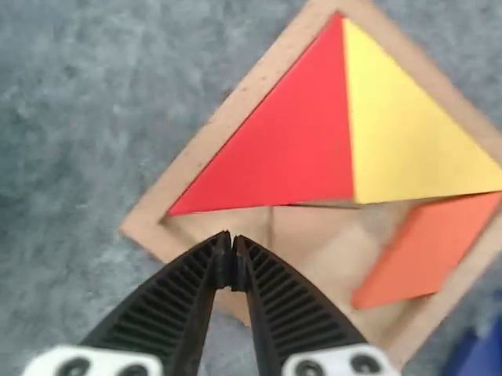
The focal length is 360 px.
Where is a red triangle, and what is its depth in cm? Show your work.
Location: (290, 150)
Edges: (253, 113), (351, 196)
Size in pixels = √((351 - 253)² + (196 - 113)²) = 128 px
True size ≈ 5.0 cm
Distance = focal length × true size / size in pixels = 360 × 5.0 / 128 = 14.1 cm
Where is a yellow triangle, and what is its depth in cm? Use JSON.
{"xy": [400, 133], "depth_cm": 14.0}
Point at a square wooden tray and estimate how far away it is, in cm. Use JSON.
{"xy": [236, 103], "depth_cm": 13.3}
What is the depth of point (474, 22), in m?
0.148
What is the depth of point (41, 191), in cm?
13.5
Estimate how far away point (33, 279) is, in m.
0.137
